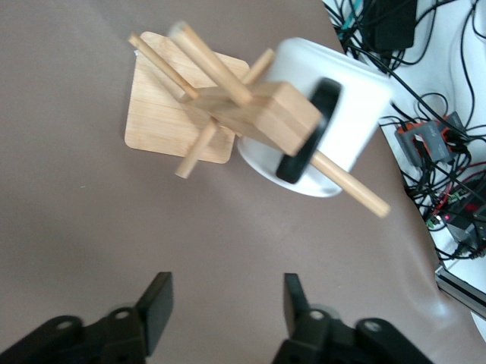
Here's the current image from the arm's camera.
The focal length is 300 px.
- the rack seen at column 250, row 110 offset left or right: 13 mm right
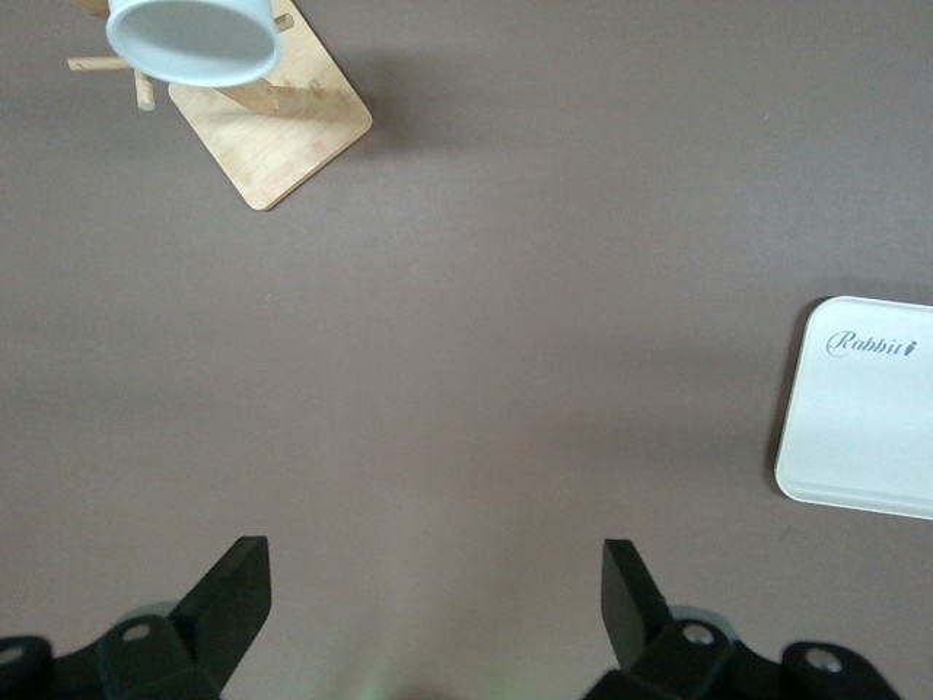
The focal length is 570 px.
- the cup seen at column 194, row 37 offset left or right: 155 mm left
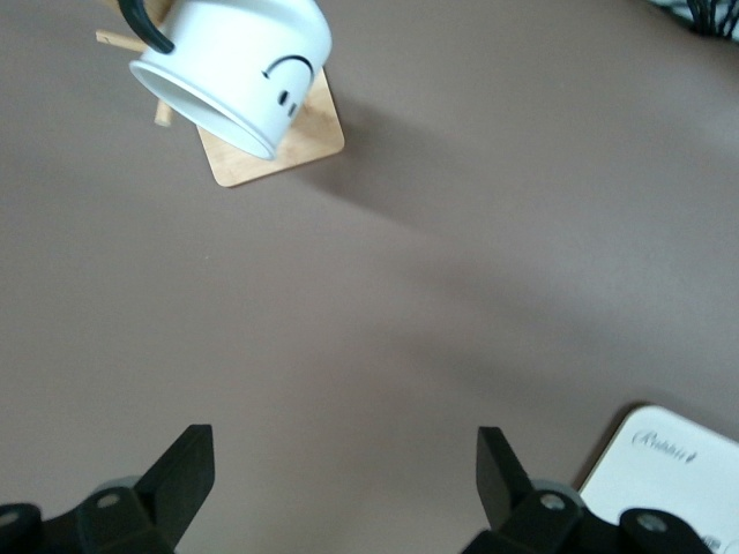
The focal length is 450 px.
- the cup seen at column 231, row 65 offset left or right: 66 mm left
